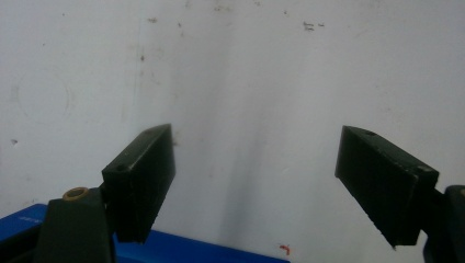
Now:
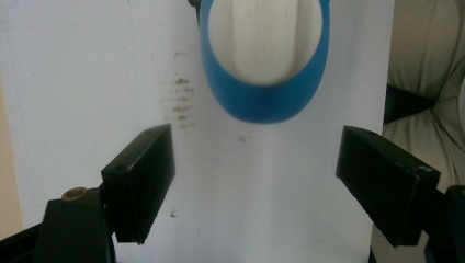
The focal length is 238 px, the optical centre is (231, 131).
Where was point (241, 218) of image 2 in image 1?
[284, 158]
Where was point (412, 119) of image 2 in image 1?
out of view
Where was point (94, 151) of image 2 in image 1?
[62, 24]
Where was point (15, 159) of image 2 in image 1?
out of view
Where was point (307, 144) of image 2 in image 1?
[413, 46]
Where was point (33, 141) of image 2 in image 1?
out of view
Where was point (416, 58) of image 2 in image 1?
out of view
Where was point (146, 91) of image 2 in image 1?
out of view
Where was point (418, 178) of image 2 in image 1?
on the gripper
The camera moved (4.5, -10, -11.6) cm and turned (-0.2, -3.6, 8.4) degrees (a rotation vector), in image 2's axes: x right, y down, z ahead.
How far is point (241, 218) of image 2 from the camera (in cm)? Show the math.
Same point in image 1: (284, 158)
Lens distortion: small
Without the rotation = (284, 158) rotated by (0.2, 3.6, -8.4) degrees = (303, 148)
Shift in y = 148 - 218 = -70 px
Pixels from centre = 148 - 131 = 17 px
Depth = (focal length * move down - pixels from centre * move ahead) / shift = (238 * (-10) - 17 * (-11.6)) / (-70) = (-2380 - (-197.2)) / (-70) = -2182.8 / (-70) = 31.2 cm
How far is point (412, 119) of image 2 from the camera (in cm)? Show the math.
Same point in image 1: out of view, so can't triangulate
Depth by eye: about 38.8 cm
